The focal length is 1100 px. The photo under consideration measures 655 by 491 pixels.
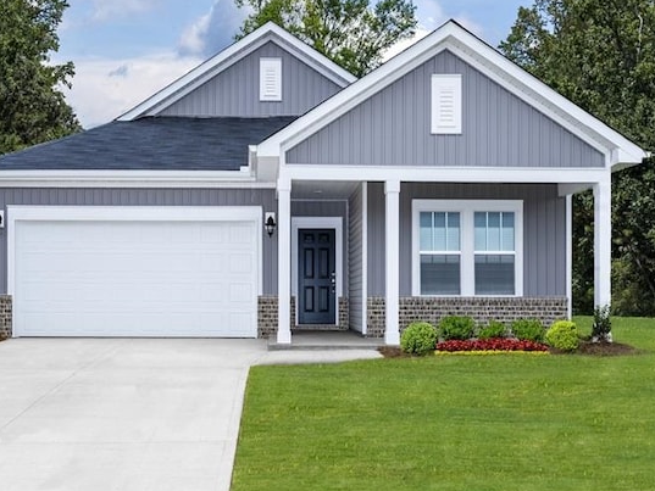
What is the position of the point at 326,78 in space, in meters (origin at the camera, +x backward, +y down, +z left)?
(-24.66, -3.74, 0.03)

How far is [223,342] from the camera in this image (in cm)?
1931

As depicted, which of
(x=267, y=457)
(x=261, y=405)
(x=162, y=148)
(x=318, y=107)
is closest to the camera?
(x=267, y=457)

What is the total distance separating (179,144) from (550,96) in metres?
7.86

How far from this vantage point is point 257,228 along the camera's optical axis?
20.4m

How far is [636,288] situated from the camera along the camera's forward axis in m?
34.8

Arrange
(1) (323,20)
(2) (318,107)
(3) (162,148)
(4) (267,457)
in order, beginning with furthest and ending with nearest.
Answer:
(1) (323,20)
(3) (162,148)
(2) (318,107)
(4) (267,457)

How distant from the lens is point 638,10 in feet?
114

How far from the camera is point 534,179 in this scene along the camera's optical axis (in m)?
18.0

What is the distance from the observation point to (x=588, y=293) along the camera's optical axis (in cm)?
3642

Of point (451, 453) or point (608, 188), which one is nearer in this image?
point (451, 453)

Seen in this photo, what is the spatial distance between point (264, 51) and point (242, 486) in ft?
57.0

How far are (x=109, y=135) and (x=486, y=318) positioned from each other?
8862 mm

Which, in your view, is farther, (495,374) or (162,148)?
(162,148)

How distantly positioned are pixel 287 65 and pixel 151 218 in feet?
20.1

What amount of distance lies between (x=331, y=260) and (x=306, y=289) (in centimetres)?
76

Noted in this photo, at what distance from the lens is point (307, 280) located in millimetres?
21726

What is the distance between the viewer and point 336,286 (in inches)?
853

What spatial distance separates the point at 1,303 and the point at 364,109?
25.3ft

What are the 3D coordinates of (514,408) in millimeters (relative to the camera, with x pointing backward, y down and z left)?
(-11730, 1727, -1972)

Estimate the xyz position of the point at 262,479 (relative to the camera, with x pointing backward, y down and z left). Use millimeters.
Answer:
(-8524, 1804, 498)

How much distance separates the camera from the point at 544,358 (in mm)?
16173

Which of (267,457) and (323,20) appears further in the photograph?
(323,20)
